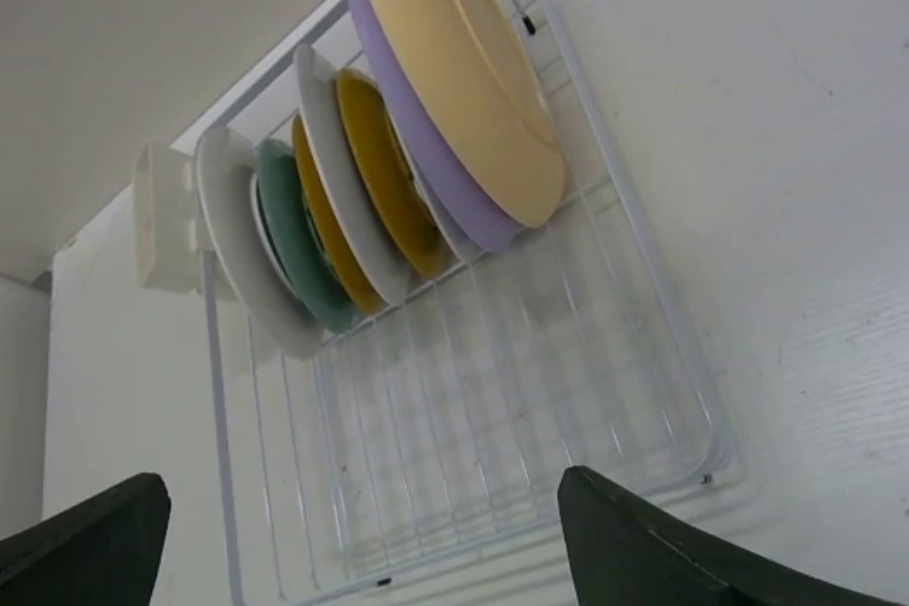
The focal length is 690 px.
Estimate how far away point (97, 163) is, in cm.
86.9
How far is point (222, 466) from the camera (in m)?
0.638
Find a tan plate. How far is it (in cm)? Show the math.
Position in the image: (380, 161)
Edge pixels: (343, 69), (430, 276)
Apparent span = √((430 - 343)² + (276 - 69)²) = 225 px
Real span ≈ 13.5 cm
Depth = focal length · real span / apparent span = 690 · 13.5 / 225 = 41.4 cm
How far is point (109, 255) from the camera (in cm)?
88.5
